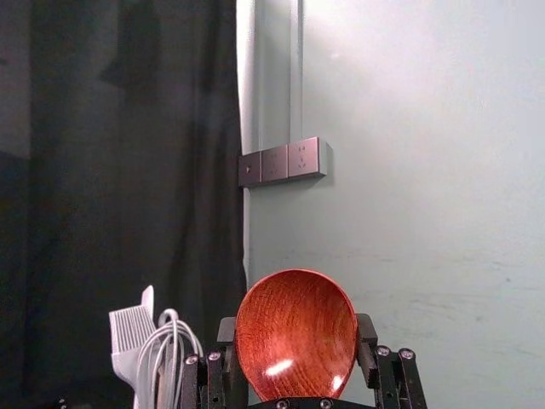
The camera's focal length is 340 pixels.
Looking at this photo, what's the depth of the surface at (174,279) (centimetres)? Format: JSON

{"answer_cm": 84.7}

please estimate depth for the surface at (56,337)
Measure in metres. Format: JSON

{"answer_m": 0.697}

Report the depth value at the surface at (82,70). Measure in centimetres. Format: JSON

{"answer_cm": 76.3}

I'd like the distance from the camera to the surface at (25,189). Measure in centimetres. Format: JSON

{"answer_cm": 67.4}

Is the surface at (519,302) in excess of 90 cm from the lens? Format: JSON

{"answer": false}

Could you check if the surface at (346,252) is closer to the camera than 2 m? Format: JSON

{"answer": true}

